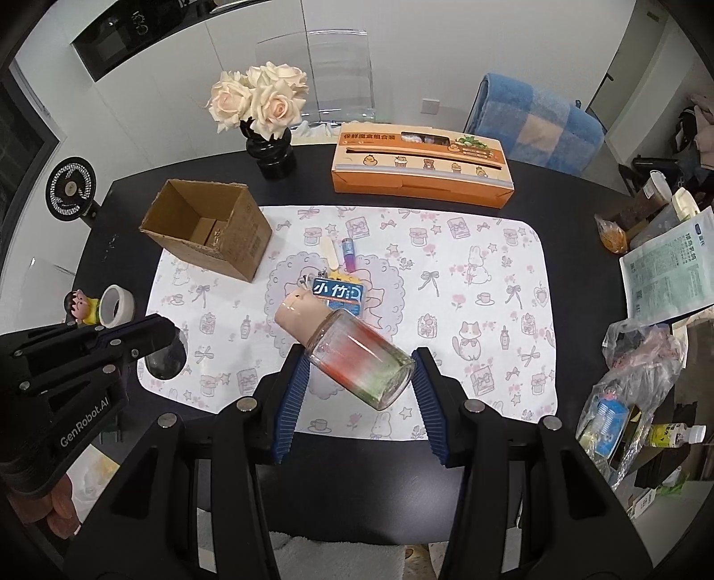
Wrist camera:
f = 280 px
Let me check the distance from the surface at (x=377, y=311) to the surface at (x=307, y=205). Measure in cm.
24.1

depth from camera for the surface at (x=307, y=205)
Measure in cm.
50.4

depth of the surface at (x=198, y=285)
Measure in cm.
45.8

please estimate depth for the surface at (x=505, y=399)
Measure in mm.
371

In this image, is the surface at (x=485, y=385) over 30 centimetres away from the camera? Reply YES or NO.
YES

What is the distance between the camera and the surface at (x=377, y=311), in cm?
43.2

